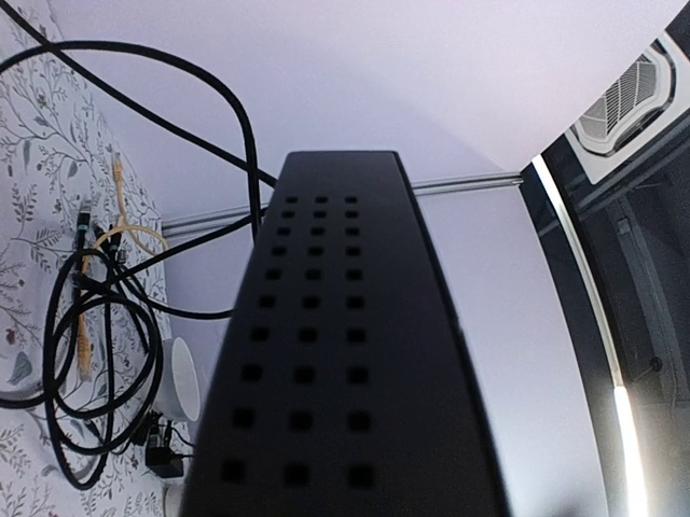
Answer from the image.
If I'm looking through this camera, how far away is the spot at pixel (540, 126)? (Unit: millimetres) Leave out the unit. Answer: 716
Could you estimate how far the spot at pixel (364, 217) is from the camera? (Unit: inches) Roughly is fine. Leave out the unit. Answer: 3
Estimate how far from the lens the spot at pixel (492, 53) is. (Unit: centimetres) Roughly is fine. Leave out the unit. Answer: 49
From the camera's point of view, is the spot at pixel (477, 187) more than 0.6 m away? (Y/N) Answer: Y
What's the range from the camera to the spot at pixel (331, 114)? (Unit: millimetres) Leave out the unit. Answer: 572
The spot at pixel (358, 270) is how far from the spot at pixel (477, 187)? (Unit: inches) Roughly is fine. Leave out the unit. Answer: 37
